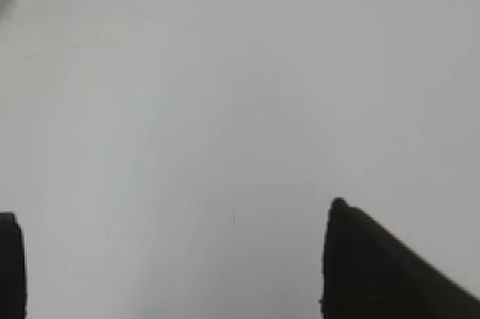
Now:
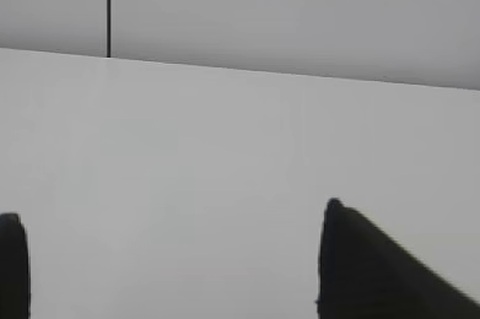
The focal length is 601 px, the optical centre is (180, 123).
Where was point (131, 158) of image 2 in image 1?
out of view
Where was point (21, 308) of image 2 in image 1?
on the gripper
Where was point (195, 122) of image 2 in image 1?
out of view
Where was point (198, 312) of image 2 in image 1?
out of view
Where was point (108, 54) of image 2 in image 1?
out of view
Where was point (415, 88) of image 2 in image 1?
out of view
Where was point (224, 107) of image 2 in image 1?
out of view
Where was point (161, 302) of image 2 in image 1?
out of view
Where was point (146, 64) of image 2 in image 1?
out of view
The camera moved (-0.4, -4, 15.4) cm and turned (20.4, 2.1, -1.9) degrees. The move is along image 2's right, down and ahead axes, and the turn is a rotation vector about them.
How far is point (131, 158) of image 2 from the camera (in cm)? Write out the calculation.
Same point in image 1: out of view, so can't triangulate
Estimated depth ≈ 44.2 cm
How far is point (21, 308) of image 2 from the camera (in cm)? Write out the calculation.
Same point in image 1: it moves with the camera, so can't triangulate
Estimated depth ≈ 11.3 cm
